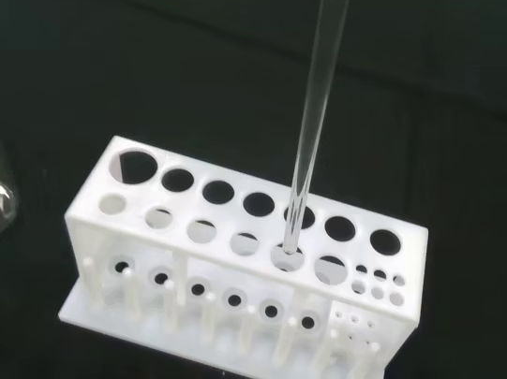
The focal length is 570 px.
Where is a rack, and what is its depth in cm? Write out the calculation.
Location: (235, 257)
Edge pixels: (66, 221), (417, 326)
Span in pixels = sqrt((417 - 66)^2 + (326 - 221)^2) = 366 px
Physical span ≈ 22.7 cm
Depth = focal length * physical span / span in pixels = 570 * 22.7 / 366 = 35.4 cm
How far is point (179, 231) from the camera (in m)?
0.360
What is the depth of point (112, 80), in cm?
55.0
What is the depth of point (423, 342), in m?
0.438
